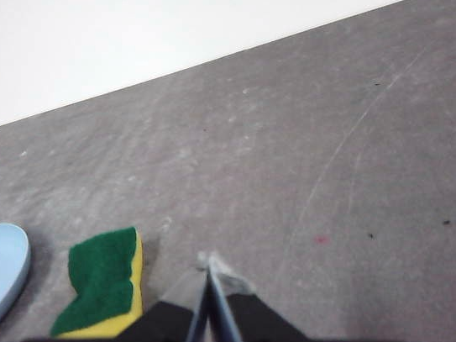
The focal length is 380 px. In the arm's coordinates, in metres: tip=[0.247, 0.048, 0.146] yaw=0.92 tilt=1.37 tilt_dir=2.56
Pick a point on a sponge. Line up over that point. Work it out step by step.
Sponge: pixel (102, 281)
Going straight down, the gripper lands: below the picture
Error right in the picture ~ -0.122 m
Error up in the picture ~ 0.119 m
Picture right, in the arm's axes = (cos(yaw), sin(yaw)) = (cos(0.92), sin(0.92)) = (0.606, 0.796)
Picture up, in the arm's axes = (-sin(yaw), cos(yaw)) = (-0.796, 0.606)
Move = error right * picture right + error up * picture up = -0.122 * (0.606, 0.796) + 0.119 * (-0.796, 0.606) = (-0.169, -0.025) m
Target = tip + move = (0.247, 0.048) + (-0.169, -0.025) = (0.078, 0.023) m
Length of the move = sqrt((-0.169)**2 + (-0.025)**2) = 0.171 m
Already lined up (within 0.02 m)? 0.171 >= 0.02, so no
